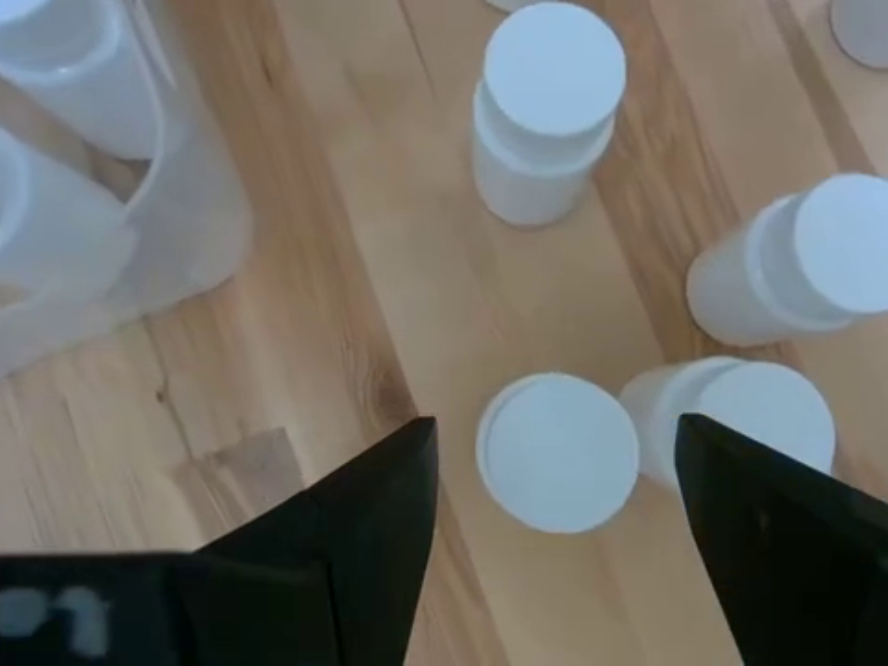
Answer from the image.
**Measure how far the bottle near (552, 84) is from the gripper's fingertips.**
Looks like 8.8cm.

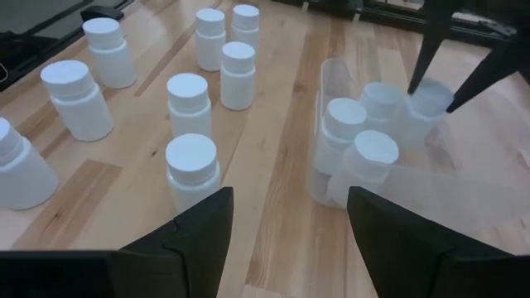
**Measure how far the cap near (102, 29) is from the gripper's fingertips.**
Looks like 29.2cm.

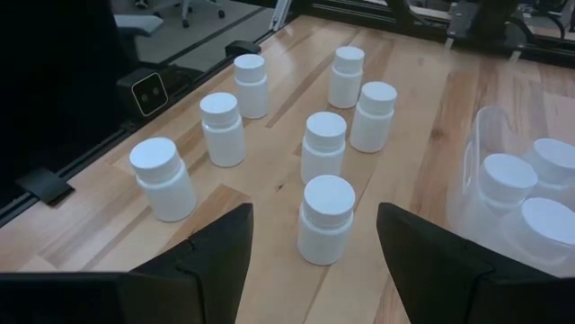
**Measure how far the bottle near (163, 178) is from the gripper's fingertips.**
Looks like 16.2cm.

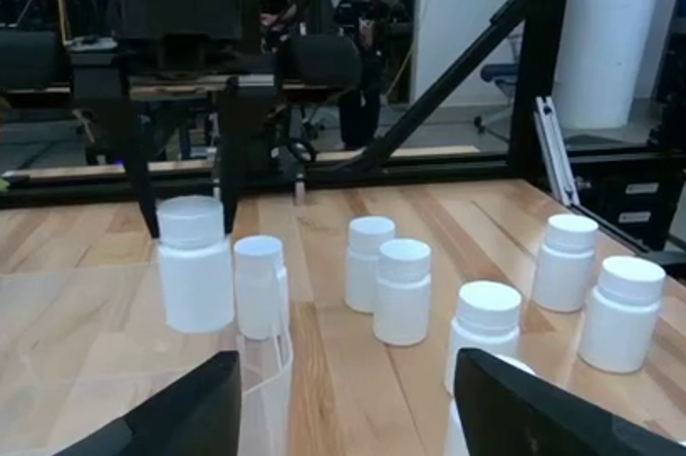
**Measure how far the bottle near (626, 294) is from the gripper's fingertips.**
Looks like 29.7cm.

